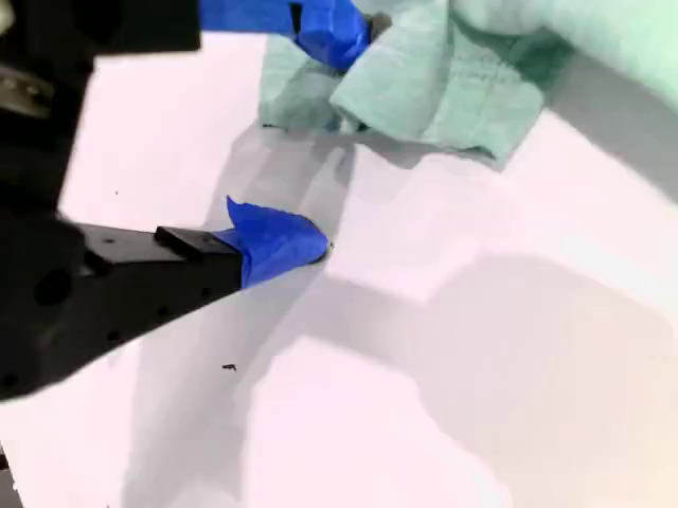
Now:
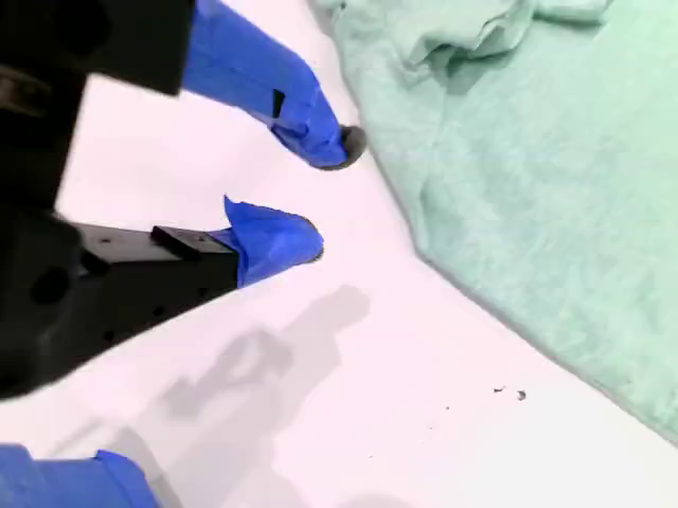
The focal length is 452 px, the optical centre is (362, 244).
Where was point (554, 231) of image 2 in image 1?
out of view
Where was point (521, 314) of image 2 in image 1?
out of view
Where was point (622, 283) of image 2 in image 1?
out of view
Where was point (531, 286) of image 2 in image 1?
out of view
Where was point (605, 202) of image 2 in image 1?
out of view
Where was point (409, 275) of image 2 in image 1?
out of view
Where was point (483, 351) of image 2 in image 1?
out of view
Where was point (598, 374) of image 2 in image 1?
out of view
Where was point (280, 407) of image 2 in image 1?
out of view
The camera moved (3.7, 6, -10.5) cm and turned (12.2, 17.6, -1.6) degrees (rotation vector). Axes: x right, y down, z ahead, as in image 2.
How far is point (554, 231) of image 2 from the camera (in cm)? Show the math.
Same point in image 1: out of view, so can't triangulate
Depth ≈ 16.6 cm
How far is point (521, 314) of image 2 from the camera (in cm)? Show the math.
Same point in image 1: out of view, so can't triangulate
Depth ≈ 16.0 cm
